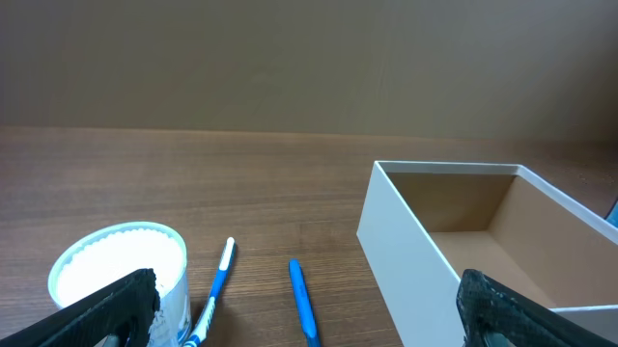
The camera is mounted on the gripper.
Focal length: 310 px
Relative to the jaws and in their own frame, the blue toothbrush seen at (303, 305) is 0.5 cm to the left, 15.0 cm down and 12.4 cm forward.
